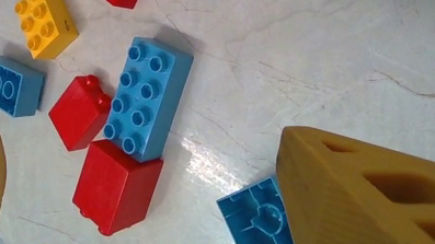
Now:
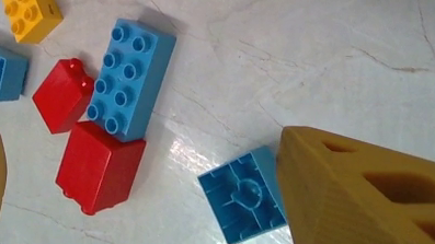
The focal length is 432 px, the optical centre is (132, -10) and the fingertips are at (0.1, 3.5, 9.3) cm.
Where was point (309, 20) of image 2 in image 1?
[330, 42]
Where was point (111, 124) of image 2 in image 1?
[128, 143]
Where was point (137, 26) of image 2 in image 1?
[154, 45]
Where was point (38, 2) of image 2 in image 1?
[54, 18]
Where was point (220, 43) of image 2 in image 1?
[238, 63]
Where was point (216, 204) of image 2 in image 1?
[235, 228]
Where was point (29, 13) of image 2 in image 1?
[45, 29]
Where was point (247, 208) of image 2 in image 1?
[268, 234]
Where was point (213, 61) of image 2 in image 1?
[231, 82]
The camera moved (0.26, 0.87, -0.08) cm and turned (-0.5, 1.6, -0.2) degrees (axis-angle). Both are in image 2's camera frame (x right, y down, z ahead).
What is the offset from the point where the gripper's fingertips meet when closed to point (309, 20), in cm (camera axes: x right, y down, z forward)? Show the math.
Match in image 1: (330, 42)
Lens distortion: small
With the camera's turn undone = (330, 42) rotated by (0.5, -1.6, 0.2) degrees = (315, 38)
Shift in y = 38 - 20 = 18 px
Pixels from centre = 38 - (-10) = 48 px
Depth = (focal length * move down - pixels from centre * move ahead) / shift = (432 * 0.87 - 48 * (-0.08)) / 18 = (375.84 - (-3.84)) / 18 = 379.68 / 18 = 21.1 cm
Right of the camera = (x - centre x) * depth / focal length = (309 - 132) * 21.1 / 432 = 8.6 cm
Down from the camera = (y - centre y) * depth / focal length = (20 - (-10)) * 21.1 / 432 = 1.5 cm
Offset = (right, down, depth) - fingertips = (8.6, 1.5, 21.1) - (0.1, 3.5, 9.3) = (8.5, -2.0, 11.8) cm
Between the fingers? no
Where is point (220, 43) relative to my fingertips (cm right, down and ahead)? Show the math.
Match in image 1: (238, 63)
Lens distortion: small
With the camera's turn undone = (238, 63) rotated by (0.5, -1.6, 0.2) degrees = (225, 59)
Shift in y = 59 - 43 = 16 px
Pixels from centre = 59 - (-10) = 69 px
Depth = (focal length * move down - pixels from centre * move ahead) / shift = (432 * 0.87 - 69 * (-0.08)) / 16 = (375.84 - (-5.52)) / 16 = 381.36 / 16 = 23.8 cm
Right of the camera = (x - centre x) * depth / focal length = (220 - 132) * 23.8 / 432 = 4.8 cm
Down from the camera = (y - centre y) * depth / focal length = (43 - (-10)) * 23.8 / 432 = 2.9 cm
Offset = (right, down, depth) - fingertips = (4.8, 2.9, 23.8) - (0.1, 3.5, 9.3) = (4.7, -0.6, 14.5) cm
Between the fingers? no
